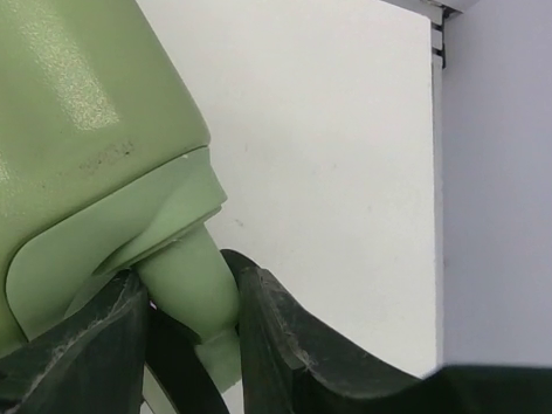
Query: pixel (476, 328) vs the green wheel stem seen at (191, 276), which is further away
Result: pixel (476, 328)
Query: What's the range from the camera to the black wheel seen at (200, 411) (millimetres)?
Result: around 144 millimeters
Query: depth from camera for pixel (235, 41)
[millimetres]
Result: around 418 millimeters
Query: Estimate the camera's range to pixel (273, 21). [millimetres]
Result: around 440 millimeters
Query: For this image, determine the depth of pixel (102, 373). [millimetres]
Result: around 84 millimeters
